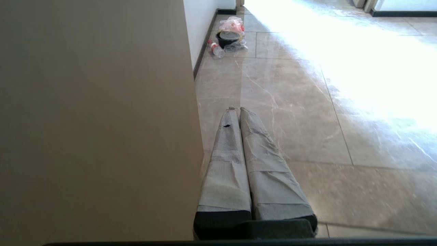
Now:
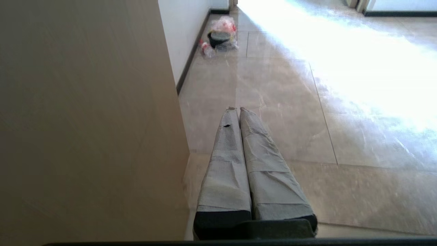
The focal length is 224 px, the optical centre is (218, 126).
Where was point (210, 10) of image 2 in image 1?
[217, 10]
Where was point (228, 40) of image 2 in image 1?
[237, 40]
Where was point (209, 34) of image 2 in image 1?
[217, 34]
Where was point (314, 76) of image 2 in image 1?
[325, 76]
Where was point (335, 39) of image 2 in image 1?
[344, 40]
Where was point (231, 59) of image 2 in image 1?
[241, 60]
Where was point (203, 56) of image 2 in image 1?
[212, 56]
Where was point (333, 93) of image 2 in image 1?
[345, 94]
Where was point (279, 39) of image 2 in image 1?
[288, 40]
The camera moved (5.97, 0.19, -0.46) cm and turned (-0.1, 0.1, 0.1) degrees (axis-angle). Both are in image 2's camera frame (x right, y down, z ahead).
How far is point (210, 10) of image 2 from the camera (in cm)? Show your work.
In image 1: (217, 10)
Lens distortion: small
Without the rotation = (217, 10) rotated by (0.1, -0.1, -0.1) degrees = (216, 10)
Shift in x = 216 - 210 = 6 px, too small to triangulate
Depth: about 205.7 cm
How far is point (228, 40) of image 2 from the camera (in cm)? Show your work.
In image 1: (237, 40)
Lens distortion: small
Without the rotation = (237, 40) rotated by (0.1, -0.1, -0.1) degrees = (236, 40)
Shift in x = 236 - 228 = 8 px, too small to triangulate
Depth: about 154.8 cm
